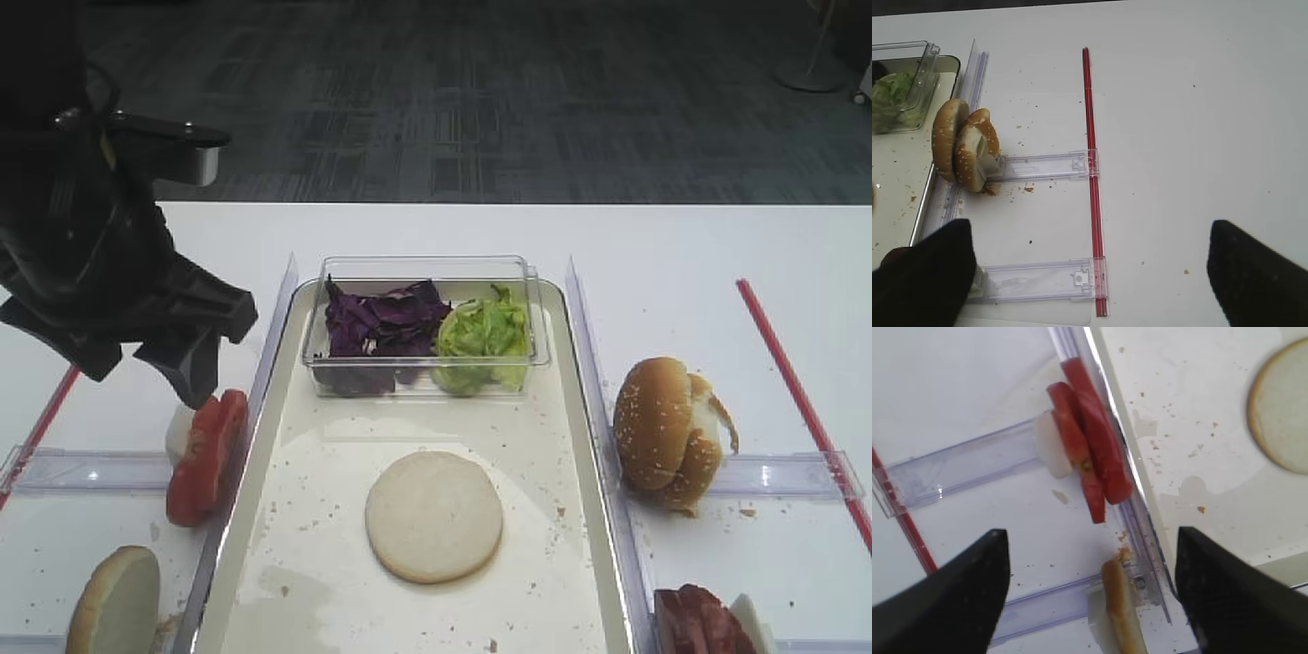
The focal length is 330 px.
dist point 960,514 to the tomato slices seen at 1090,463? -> Roughly 12.8 centimetres.
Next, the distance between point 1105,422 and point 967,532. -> My estimate is 15.8 centimetres.
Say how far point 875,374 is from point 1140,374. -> 18.4 centimetres
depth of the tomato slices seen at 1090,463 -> Approximately 19.8 centimetres.
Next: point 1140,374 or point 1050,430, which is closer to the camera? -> Point 1050,430 is nearer.
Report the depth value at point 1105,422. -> The depth is 17.7 centimetres.
